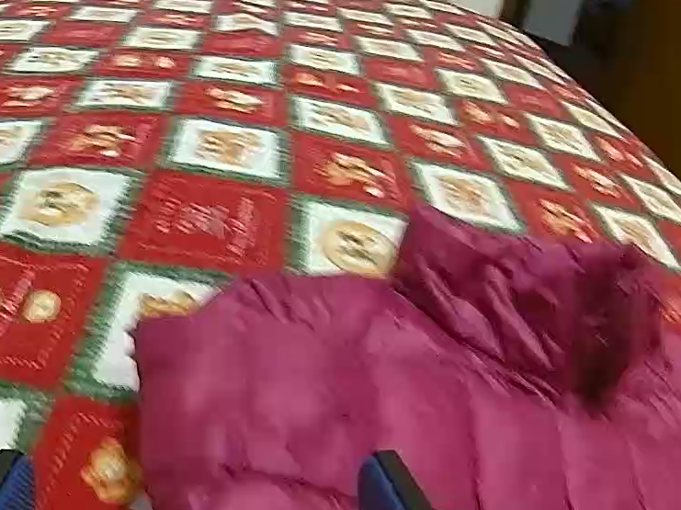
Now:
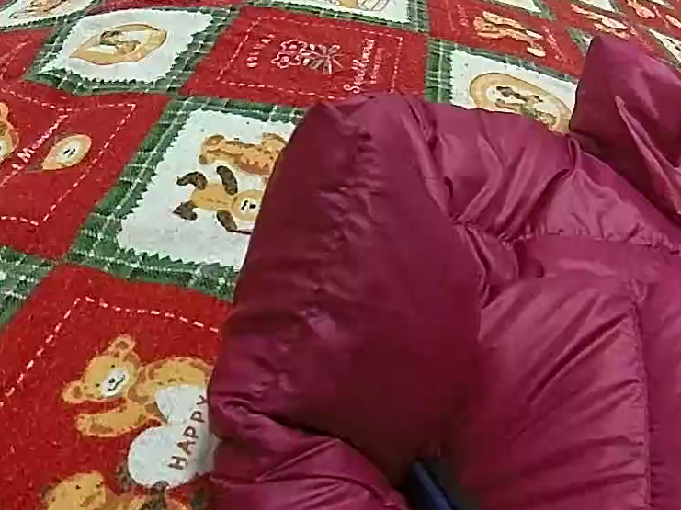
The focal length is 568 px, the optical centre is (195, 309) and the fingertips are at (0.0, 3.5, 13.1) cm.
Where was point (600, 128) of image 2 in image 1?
[408, 275]
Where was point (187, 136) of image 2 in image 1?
[127, 295]
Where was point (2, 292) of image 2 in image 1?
[27, 416]
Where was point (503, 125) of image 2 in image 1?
[335, 286]
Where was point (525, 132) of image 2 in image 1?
[351, 289]
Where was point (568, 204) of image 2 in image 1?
[376, 339]
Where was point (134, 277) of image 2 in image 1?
[110, 401]
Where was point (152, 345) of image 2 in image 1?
[130, 443]
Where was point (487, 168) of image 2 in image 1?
[321, 323]
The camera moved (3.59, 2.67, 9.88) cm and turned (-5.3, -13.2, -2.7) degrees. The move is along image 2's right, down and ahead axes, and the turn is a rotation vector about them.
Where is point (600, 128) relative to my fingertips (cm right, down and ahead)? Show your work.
Match in image 1: (408, 275)
Lens distortion: too large to triangulate
Depth by eye: about 15.4 cm
Right of the camera: about 14.3 cm
Down from the camera: about -6.4 cm
From the fingertips = (right, down, depth) - fingertips = (14.3, -6.4, 15.4) - (0.0, 3.5, 13.1) = (14.3, -9.9, 2.3) cm
Would closing now pinch that exact spot? no
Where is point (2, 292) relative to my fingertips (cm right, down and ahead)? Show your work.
Match in image 1: (27, 416)
Lens distortion: small
Corrected for the turn = (27, 416) rotated by (5.3, 13.2, 2.7) degrees = (160, 354)
Shift in x = 160 - 2 = 158 px
Pixels from centre = 160 - 195 = -35 px
Depth = (focal length * move right - pixels from centre * move ahead) / shift = (568 * 3.59 - (-35) * 9.88) / 158 = (2039.12 - (-345.8)) / 158 = 2384.92 / 158 = 15.1 cm
Right of the camera: about -5.3 cm
Down from the camera: about -0.5 cm
From the fingertips = (right, down, depth) - fingertips = (-5.3, -0.5, 15.1) - (0.0, 3.5, 13.1) = (-5.3, -4.0, 2.0) cm
Would closing now pinch that exact spot? no
